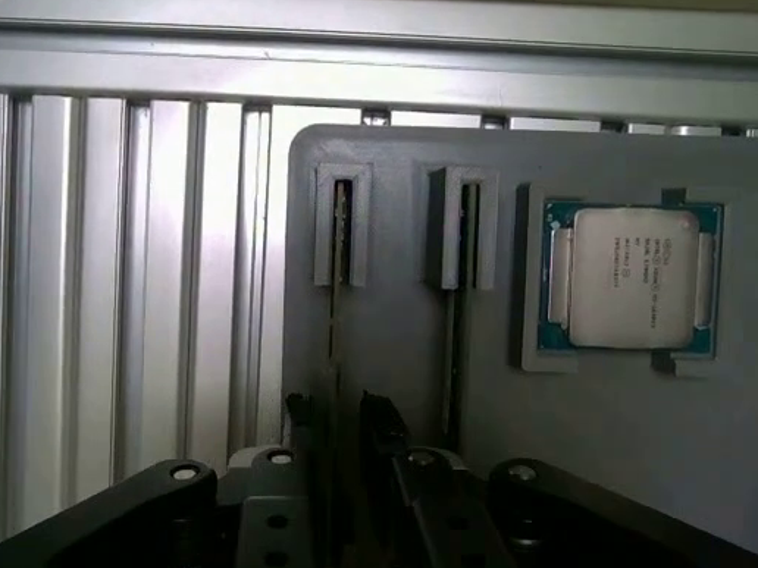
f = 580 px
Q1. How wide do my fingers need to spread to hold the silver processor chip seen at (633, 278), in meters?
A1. roughly 0.040 m

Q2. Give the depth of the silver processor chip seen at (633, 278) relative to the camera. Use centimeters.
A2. roughly 17.1 cm

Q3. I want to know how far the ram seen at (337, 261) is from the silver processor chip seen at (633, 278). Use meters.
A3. roughly 0.090 m

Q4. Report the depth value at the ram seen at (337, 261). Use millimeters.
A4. roughly 159 mm

